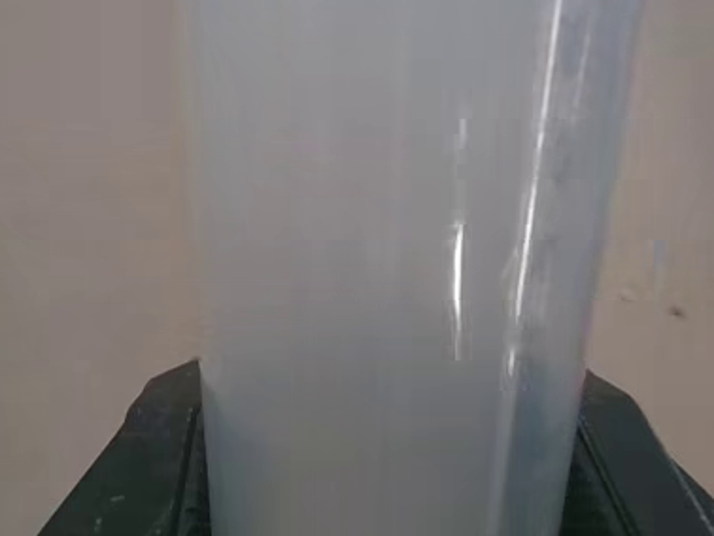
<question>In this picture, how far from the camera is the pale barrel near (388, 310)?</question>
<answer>0.064 meters</answer>
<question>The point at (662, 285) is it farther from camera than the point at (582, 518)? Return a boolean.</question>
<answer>True</answer>
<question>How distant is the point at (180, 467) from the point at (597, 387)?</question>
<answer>0.040 meters</answer>
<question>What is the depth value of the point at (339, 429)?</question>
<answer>0.065 meters</answer>
